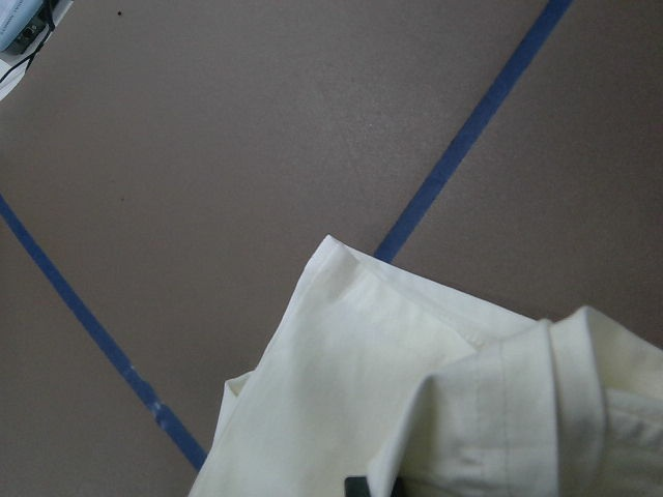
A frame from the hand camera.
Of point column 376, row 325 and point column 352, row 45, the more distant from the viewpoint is point column 352, row 45.
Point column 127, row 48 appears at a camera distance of 382 millimetres.
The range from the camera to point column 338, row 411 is 218 millimetres.
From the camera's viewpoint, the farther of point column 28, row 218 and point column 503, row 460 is point column 28, row 218.
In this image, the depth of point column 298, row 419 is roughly 224 millimetres.
